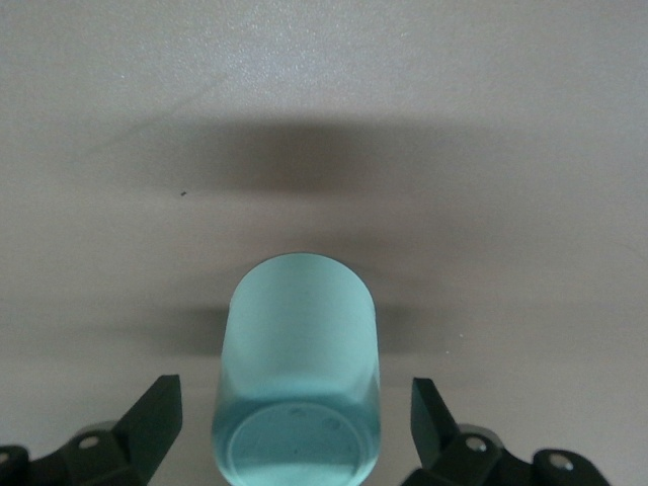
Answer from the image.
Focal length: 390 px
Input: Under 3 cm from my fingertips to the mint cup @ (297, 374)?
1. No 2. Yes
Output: 1
